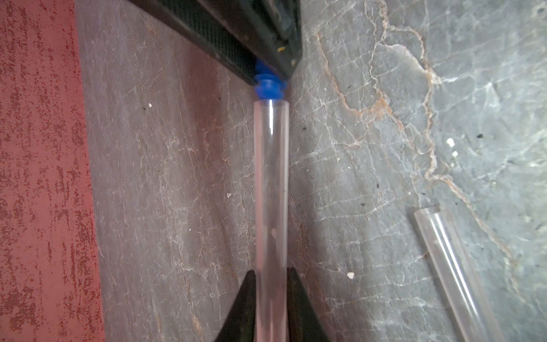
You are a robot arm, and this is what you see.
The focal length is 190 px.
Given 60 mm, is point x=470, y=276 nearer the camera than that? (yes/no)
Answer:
no
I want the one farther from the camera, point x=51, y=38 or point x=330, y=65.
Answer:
point x=51, y=38
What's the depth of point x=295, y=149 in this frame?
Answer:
Estimated at 151 mm.
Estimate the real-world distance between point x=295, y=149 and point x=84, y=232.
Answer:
That's roughly 536 mm.
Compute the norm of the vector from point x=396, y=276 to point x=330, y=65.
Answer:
Roughly 135 mm.
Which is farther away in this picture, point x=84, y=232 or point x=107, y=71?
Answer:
point x=84, y=232
